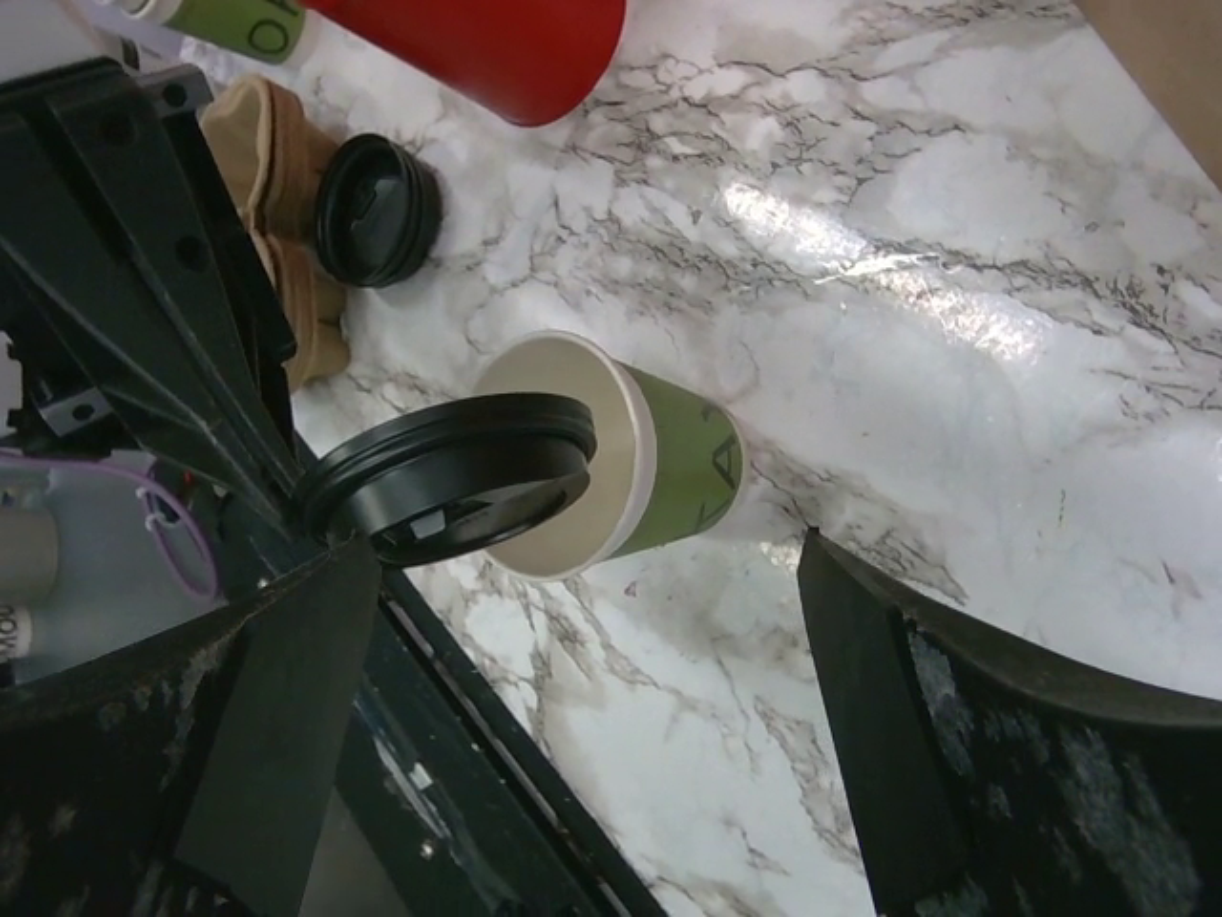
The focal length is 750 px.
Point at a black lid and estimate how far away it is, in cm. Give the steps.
Position in the image: (451, 478)
Edge pixels: (302, 517), (595, 444)
Span in pixels = sqrt((595 - 302)^2 + (517 - 444)^2) = 302 px
True span: about 8.1 cm
Depth = focal length * true span / span in pixels = 750 * 8.1 / 302 = 20.1 cm
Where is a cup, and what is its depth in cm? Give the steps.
Position in the image: (669, 463)
Edge pixels: (605, 353), (621, 554)
Span in pixels = sqrt((621 - 605)^2 + (554 - 353)^2) = 202 px
True span: about 7.1 cm
Depth = focal length * true span / span in pixels = 750 * 7.1 / 202 = 26.4 cm
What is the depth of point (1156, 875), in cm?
5.7
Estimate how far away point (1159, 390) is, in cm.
25.0
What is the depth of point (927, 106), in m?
0.30
